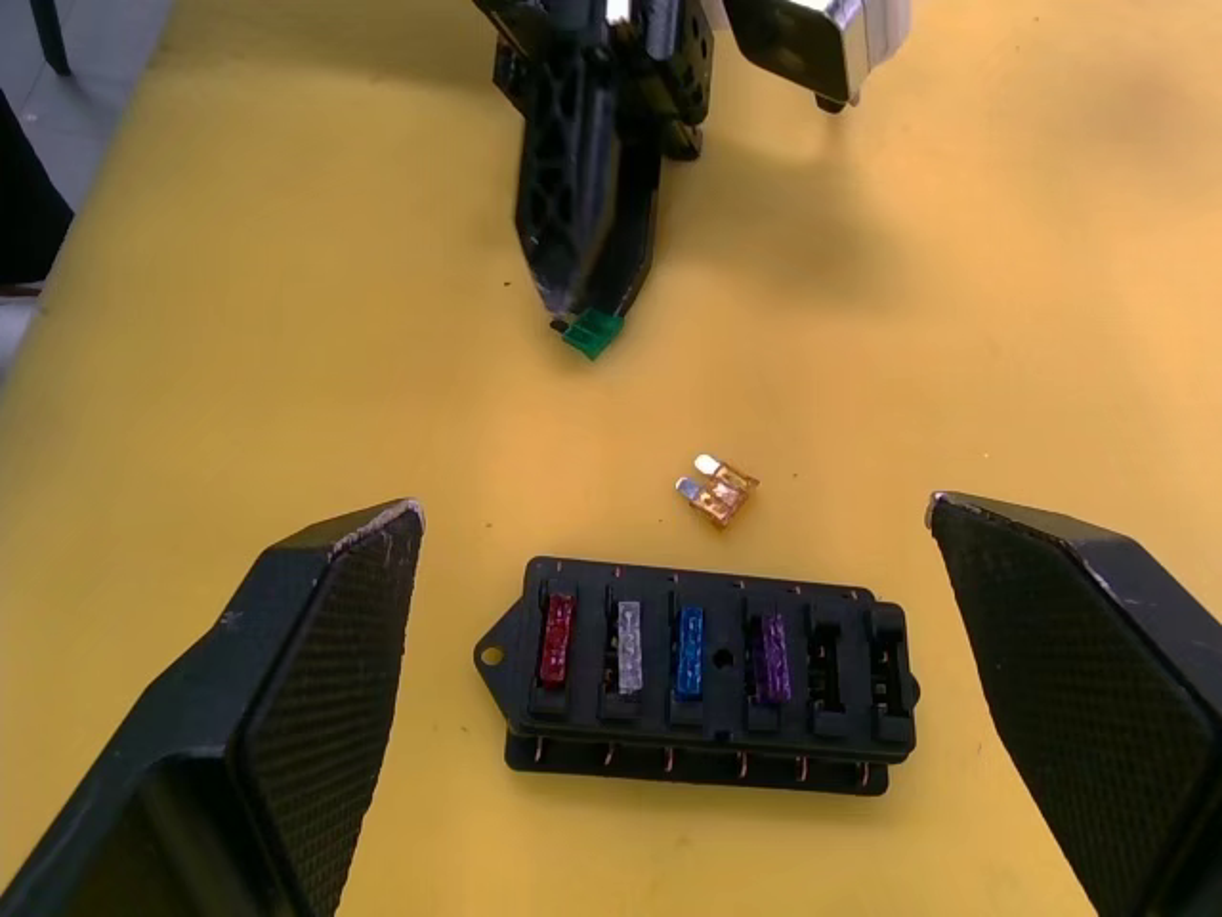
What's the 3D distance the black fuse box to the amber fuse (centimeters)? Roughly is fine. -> 6 cm
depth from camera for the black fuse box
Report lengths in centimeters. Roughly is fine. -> 17 cm
